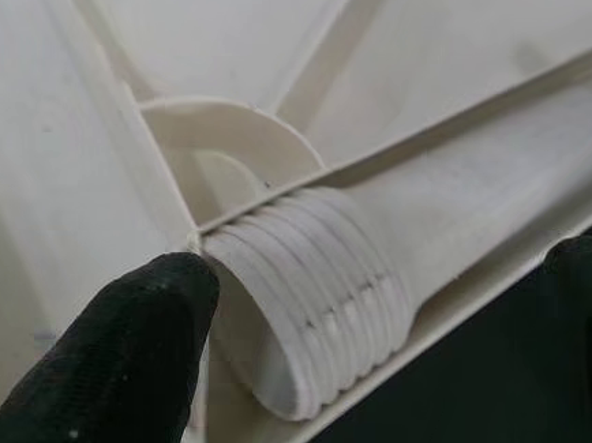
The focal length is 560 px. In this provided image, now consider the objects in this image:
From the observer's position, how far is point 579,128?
16.6 cm

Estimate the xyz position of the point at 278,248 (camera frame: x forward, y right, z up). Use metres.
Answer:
(0.108, -0.003, -0.005)

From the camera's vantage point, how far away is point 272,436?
11.0cm

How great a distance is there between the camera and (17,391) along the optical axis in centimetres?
6.8

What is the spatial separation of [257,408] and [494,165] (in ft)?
0.291

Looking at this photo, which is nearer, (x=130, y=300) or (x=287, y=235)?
(x=130, y=300)

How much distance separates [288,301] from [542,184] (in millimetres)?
90

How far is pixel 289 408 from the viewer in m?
0.106

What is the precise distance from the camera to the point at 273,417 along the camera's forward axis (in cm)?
11.1

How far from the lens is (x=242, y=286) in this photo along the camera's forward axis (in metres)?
0.102

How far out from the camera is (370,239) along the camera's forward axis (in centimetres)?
11.6

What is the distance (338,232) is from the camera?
11.2cm

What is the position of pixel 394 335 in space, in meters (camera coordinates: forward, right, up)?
(0.117, 0.021, -0.024)

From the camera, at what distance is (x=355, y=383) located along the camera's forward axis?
11.4 centimetres

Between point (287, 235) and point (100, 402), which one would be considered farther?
point (287, 235)

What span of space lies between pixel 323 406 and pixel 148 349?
0.160ft

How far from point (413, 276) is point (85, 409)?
0.253ft

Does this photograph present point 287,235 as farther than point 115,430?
Yes

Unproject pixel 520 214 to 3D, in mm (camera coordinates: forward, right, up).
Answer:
(148, 62, 2)

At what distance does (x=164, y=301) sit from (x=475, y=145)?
0.103 m

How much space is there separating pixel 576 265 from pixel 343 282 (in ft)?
0.140
